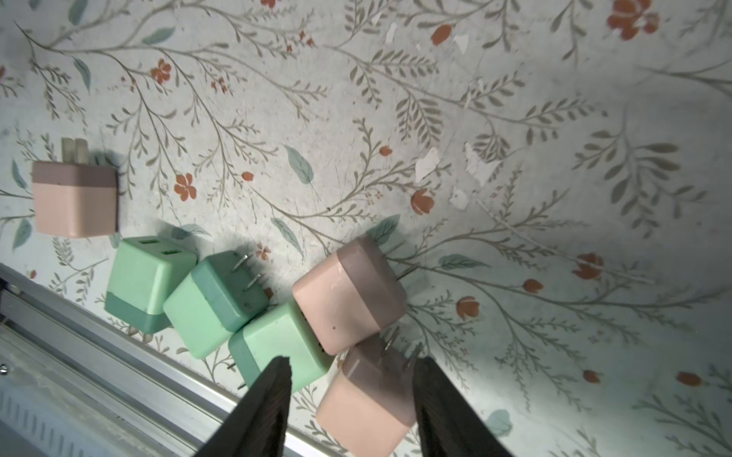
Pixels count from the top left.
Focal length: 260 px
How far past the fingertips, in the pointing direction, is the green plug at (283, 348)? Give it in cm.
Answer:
2.8 centimetres
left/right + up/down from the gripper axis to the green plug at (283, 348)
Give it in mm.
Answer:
left: 39 millimetres and down: 24 millimetres
